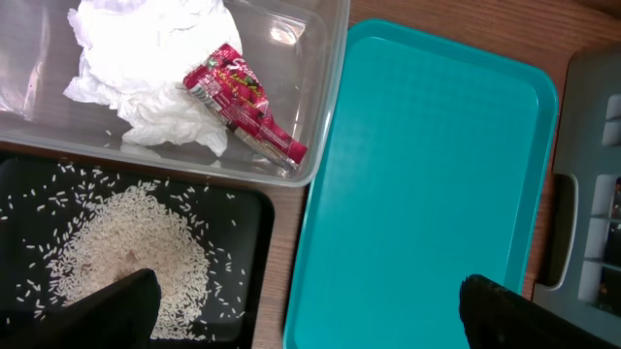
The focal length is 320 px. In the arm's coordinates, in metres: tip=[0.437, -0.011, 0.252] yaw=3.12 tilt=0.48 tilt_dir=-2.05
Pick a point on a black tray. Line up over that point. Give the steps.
Black tray: pixel (26, 173)
Spot straight below the gripper: (256, 198)
Error right in the image ≈ -0.217 m
Error up in the image ≈ 0.025 m
Image right, in the arm's axes = (cos(yaw), sin(yaw)) = (cos(3.12), sin(3.12)) = (-1.000, 0.022)
Image up, in the arm's axes = (-sin(yaw), cos(yaw)) = (-0.022, -1.000)
Move = error right × image right + error up × image up = -0.217 × (-1.000, 0.022) + 0.025 × (-0.022, -1.000) = (0.216, -0.030) m
New position = tip + move = (0.437, -0.011) + (0.216, -0.030) = (0.653, -0.041) m
Length of the move = √(0.216² + (-0.030)²) = 0.218 m
Lined up before moving (within 0.02 m)? 0.218 ≥ 0.02, so no
